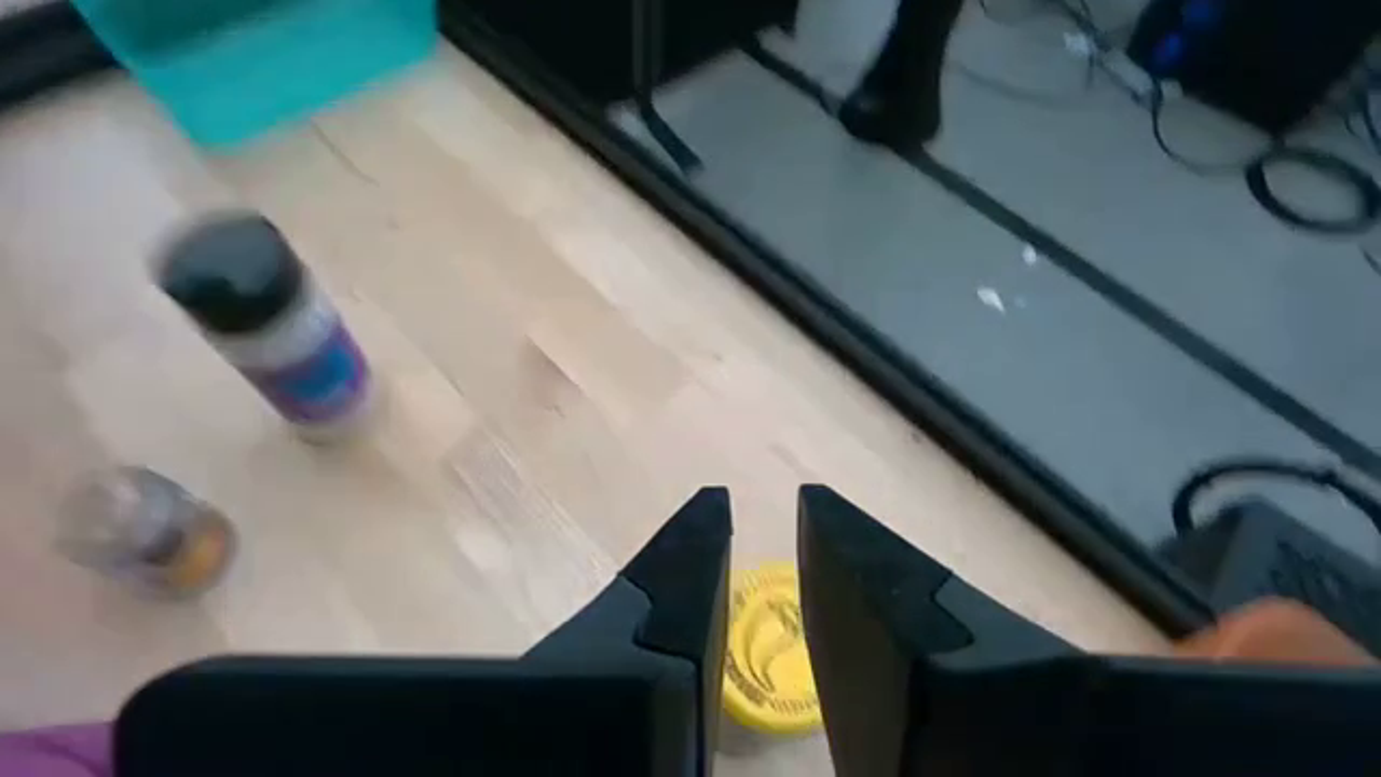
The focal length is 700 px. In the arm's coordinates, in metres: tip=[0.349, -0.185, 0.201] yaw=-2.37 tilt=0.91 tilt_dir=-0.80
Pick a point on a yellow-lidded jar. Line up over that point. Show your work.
Yellow-lidded jar: pixel (767, 646)
Spot straight below the gripper: (719, 702)
Gap right in the image ~ 0.011 m
Gap up in the image ~ 0.001 m
Image right, in the arm's axes = (cos(yaw), sin(yaw)) = (cos(-2.37), sin(-2.37)) = (-0.717, -0.697)
Image up, in the arm's axes = (-sin(yaw), cos(yaw)) = (0.697, -0.717)
Move = gap right * image right + gap up * image up = 0.011 * (-0.717, -0.697) + 0.001 * (0.697, -0.717) = (-0.007, -0.008) m
New position = tip + move = (0.349, -0.185) + (-0.007, -0.008) = (0.342, -0.193) m
Distance to move = sqrt((-0.007)**2 + (-0.008)**2) = 0.011 m
Already lined up (within 0.02 m)? 0.011 < 0.02, so yes
